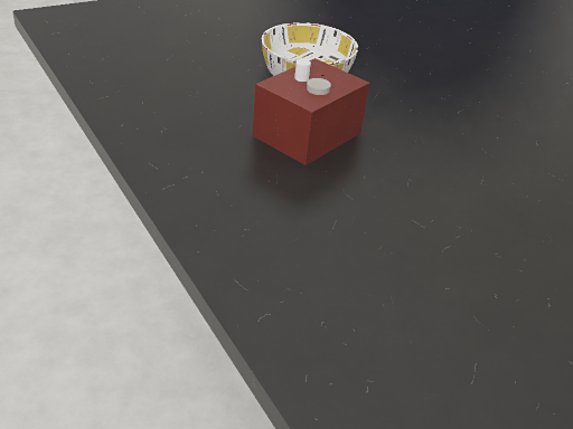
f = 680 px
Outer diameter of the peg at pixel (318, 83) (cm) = 2.9
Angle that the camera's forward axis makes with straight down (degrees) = 52
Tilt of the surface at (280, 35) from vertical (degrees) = 13
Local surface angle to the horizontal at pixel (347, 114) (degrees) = 90
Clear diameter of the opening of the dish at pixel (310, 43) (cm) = 13.9
